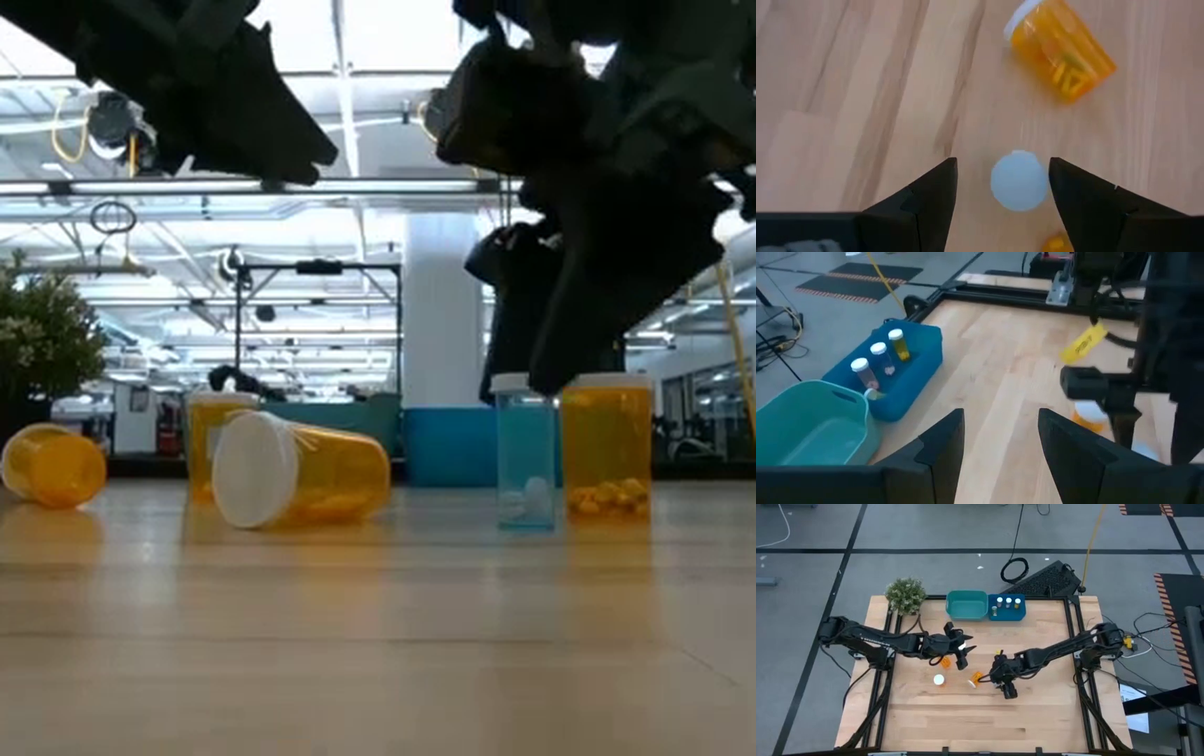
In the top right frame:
Counting only the direction the gripper points, the tipped orange bottle at pixel (1062, 46) is ahead of the jaw tips by 5.4 cm.
The round white cap at pixel (1019, 180) sits 1.2 cm from the gripper's fingertips.
The lateral offset of the tipped orange bottle at pixel (1062, 46) from the gripper fingertips is 4.1 cm right.
